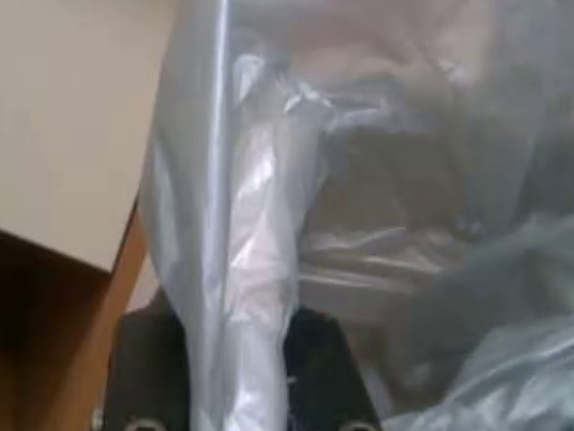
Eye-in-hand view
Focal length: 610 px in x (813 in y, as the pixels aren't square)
The camera is separated from point 21,88 by 9.8 in.
The camera's distance to point 382,204 comes out to 6.5 in.
The depth of point 361,43 is 5.8 in.
